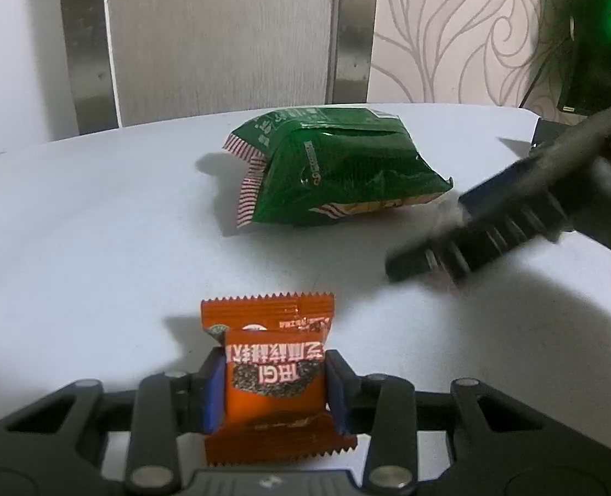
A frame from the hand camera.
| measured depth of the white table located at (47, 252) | 21.8cm. |
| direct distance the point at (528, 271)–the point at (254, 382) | 20.2cm. |
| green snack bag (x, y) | (332, 167) |
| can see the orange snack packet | Yes. |
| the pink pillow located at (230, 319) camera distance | Not in view. |
